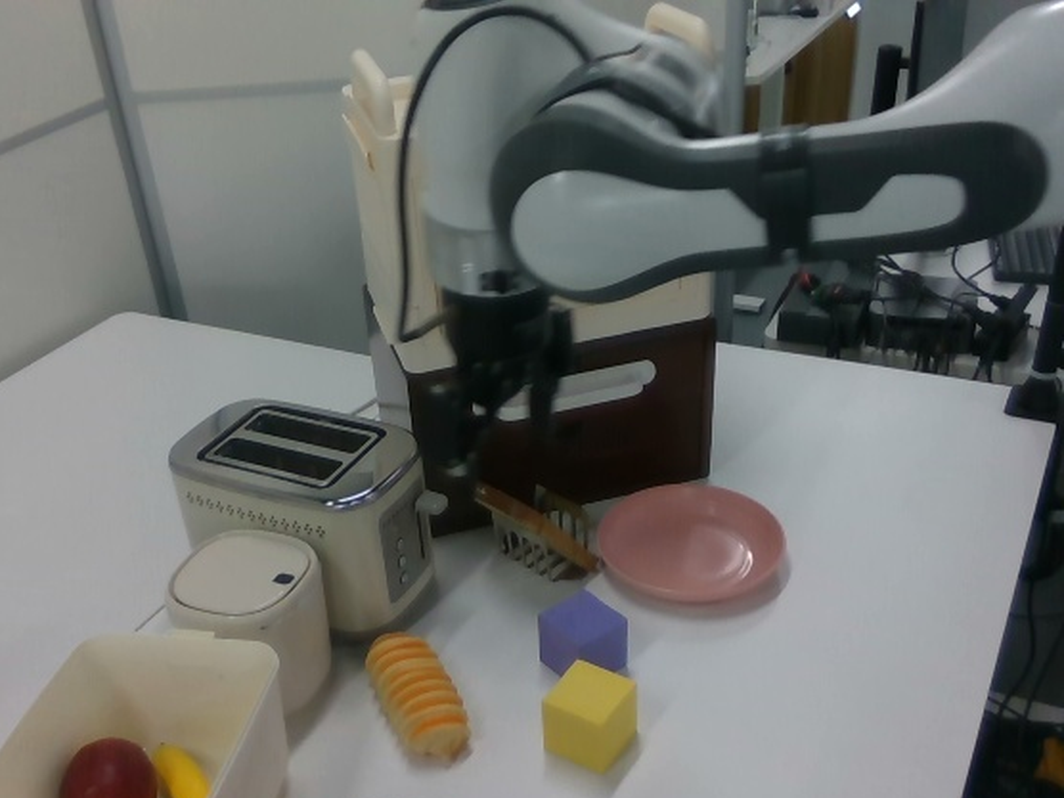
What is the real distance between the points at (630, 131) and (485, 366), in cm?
24.2
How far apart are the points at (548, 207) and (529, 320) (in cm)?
18.5
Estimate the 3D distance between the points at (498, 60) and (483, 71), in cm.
1.0
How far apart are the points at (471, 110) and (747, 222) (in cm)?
17.9
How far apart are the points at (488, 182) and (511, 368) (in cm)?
16.3
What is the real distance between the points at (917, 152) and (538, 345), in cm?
29.8
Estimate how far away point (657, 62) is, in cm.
63.3
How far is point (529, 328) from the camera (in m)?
0.761
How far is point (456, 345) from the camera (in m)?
0.779
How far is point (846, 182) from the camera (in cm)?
54.1
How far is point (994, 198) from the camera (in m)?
0.533
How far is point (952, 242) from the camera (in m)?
0.552
